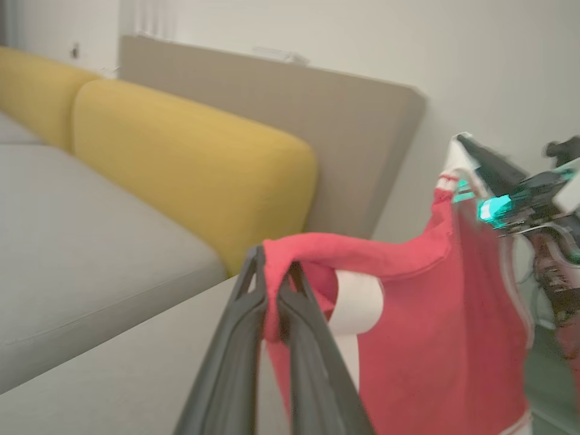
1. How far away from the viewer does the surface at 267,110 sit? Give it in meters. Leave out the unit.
1.062
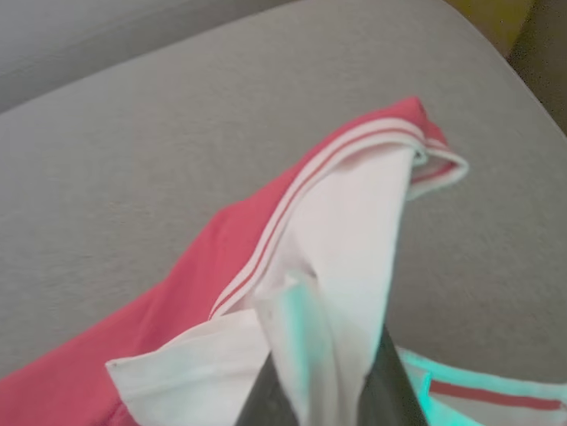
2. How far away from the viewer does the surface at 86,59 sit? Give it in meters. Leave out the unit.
0.507
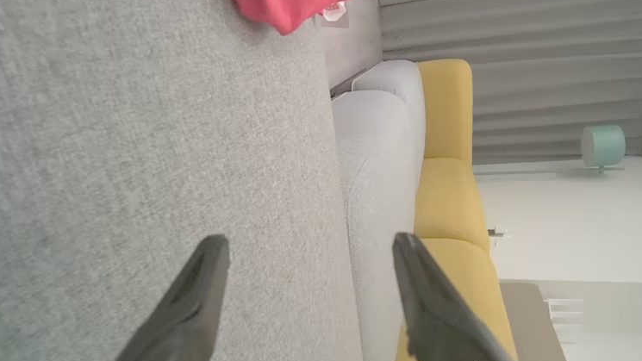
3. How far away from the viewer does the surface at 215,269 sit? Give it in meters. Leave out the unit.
0.094
